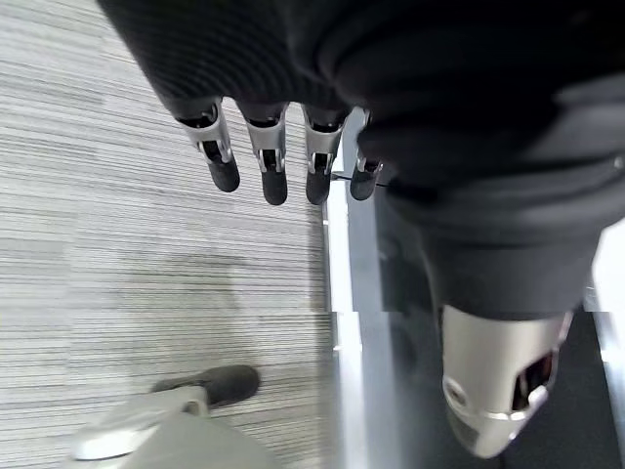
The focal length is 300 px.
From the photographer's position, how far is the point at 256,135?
142 millimetres

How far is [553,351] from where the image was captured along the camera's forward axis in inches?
2.63

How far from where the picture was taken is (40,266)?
0.498m

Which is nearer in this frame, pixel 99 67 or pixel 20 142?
pixel 20 142

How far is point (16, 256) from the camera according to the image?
1.603 ft

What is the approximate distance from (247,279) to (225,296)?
52mm

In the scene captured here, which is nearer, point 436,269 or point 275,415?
point 436,269

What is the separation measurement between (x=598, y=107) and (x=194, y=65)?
0.078 meters

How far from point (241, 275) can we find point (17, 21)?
61.5 cm

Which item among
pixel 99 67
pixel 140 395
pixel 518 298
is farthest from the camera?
pixel 99 67

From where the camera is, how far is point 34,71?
0.538 meters

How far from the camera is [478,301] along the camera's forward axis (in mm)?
66

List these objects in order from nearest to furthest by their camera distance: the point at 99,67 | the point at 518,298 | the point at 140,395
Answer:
the point at 518,298 < the point at 140,395 < the point at 99,67

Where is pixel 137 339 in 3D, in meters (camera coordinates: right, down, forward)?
(-0.312, 0.150, 0.526)

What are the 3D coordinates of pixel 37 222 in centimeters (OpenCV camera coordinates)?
(-46.6, -4.9, 50.6)

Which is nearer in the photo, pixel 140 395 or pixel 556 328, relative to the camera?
pixel 556 328

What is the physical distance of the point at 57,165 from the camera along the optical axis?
1.731 ft

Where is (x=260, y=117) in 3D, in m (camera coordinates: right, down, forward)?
(-0.024, -0.055, 0.126)

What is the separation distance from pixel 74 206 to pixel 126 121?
18.4cm

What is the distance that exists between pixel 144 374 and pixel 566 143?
0.622 m

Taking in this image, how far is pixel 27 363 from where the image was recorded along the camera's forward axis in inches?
18.66

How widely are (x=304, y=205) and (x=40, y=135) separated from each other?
0.482 metres

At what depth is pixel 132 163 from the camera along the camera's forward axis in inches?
22.35
